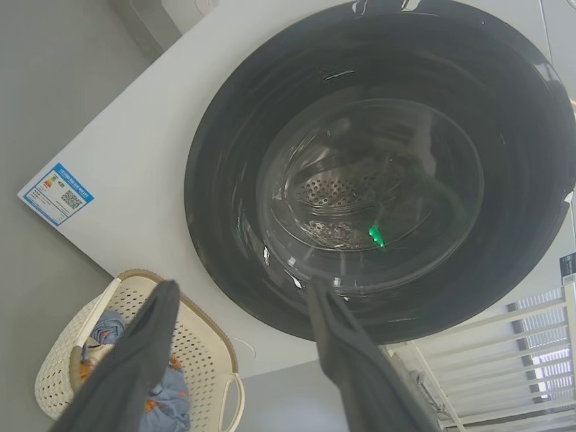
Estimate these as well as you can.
Measured across, the blue label sticker near [57, 197] comes to 65 mm.
The white washing machine near [356, 143] has a depth from the camera of 440 mm.
The estimated distance from the white washing machine near [356, 143] to the blue label sticker near [57, 197] is 440 mm.
The camera sees the cream basket near [203, 351] at a depth of 607 mm.
